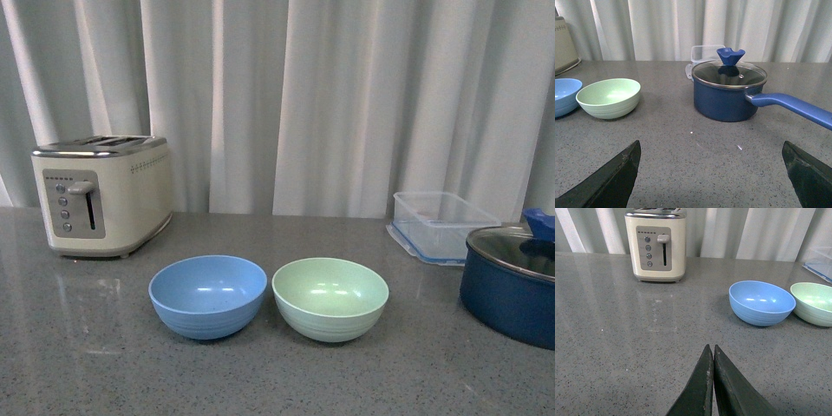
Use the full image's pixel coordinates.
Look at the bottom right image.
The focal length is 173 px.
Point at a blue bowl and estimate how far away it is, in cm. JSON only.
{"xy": [762, 302], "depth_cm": 40.9}
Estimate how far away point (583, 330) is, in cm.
32.6
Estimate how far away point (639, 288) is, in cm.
48.0
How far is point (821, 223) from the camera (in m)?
0.66
